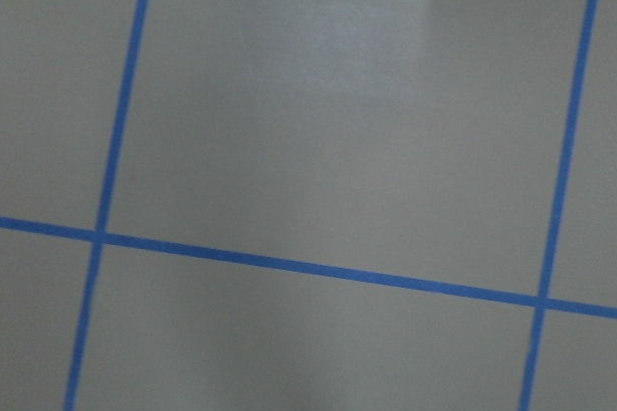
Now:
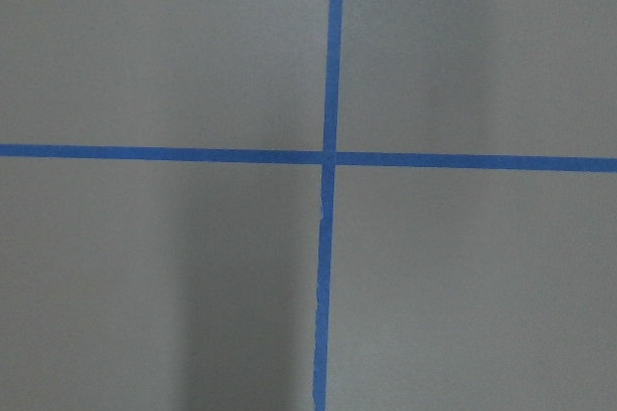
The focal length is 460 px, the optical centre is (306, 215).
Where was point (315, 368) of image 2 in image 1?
out of view
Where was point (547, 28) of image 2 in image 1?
out of view
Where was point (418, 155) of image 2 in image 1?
out of view
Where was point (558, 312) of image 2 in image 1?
out of view
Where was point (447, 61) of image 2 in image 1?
out of view
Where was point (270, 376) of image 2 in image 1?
out of view
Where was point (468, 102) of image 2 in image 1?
out of view
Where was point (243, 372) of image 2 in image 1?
out of view
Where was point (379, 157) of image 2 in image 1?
[597, 311]
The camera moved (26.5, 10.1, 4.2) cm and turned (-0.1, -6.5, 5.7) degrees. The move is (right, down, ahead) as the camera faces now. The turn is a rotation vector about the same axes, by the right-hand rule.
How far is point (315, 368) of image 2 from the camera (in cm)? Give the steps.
Same point in image 1: out of view, so can't triangulate
Depth by eye ≈ 34.9 cm
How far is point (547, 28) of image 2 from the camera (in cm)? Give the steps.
Same point in image 1: out of view, so can't triangulate
Depth by eye ≈ 33.4 cm
